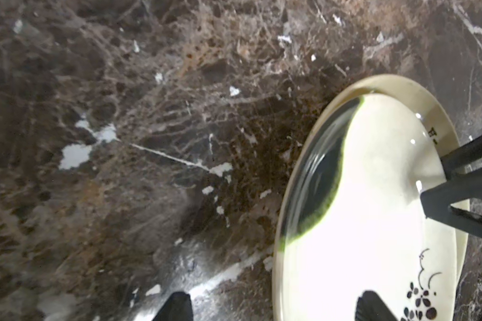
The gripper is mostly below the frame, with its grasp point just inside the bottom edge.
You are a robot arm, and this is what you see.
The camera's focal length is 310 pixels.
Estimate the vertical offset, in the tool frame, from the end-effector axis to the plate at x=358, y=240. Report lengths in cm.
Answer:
down 4.1
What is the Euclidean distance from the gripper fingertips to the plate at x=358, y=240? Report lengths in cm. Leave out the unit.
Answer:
9.4
